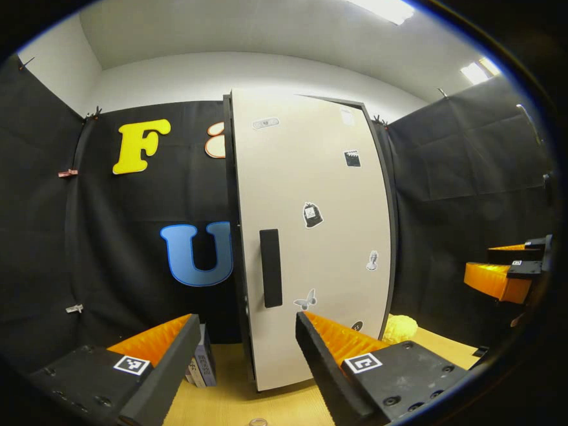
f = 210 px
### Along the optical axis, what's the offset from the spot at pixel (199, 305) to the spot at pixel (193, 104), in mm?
120 millimetres.

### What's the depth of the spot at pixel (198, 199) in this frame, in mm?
795 millimetres.

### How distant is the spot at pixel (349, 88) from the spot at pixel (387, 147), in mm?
532 millimetres.

